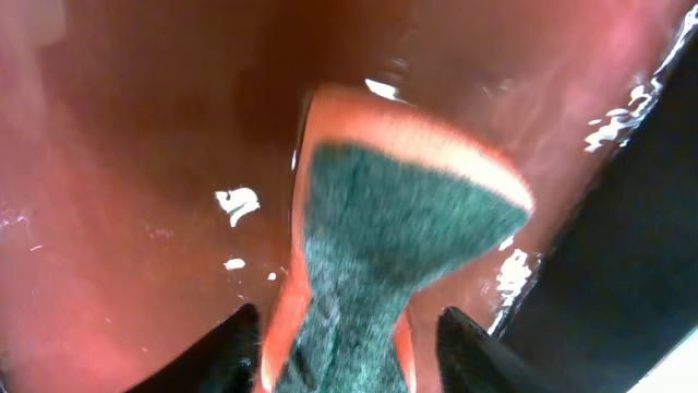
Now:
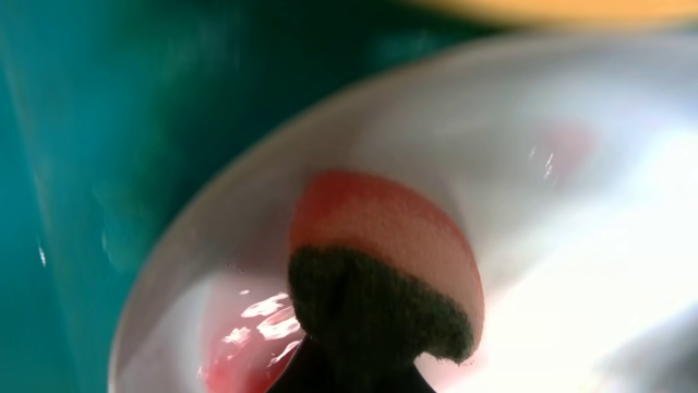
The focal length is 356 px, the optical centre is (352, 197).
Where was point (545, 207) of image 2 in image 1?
out of view
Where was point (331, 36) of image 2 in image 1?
out of view
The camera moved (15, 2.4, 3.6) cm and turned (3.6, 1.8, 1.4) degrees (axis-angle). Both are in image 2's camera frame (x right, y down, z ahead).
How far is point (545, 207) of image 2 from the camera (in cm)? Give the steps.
Match in image 1: out of view, so can't triangulate
Estimated depth ≈ 8.9 cm
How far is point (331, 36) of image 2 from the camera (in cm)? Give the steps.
Match in image 1: out of view, so can't triangulate
Estimated depth ≈ 6.8 cm
